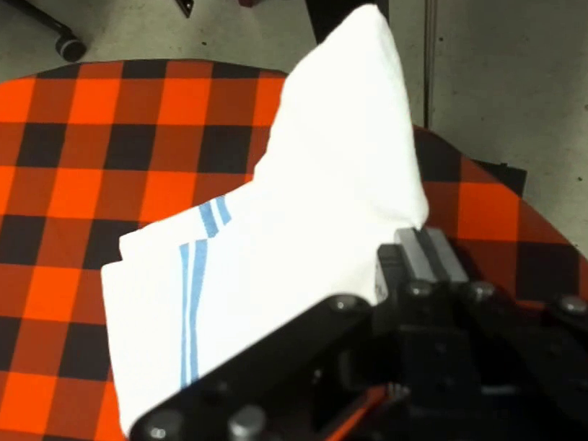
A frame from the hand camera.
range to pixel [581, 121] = 45.1 inches
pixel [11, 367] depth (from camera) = 16.8 inches
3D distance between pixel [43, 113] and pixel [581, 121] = 43.2 inches
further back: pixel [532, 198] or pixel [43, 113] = pixel [532, 198]
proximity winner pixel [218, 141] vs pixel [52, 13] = pixel [218, 141]
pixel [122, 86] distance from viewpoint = 18.2 inches
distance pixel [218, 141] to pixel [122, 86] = 4.1 inches
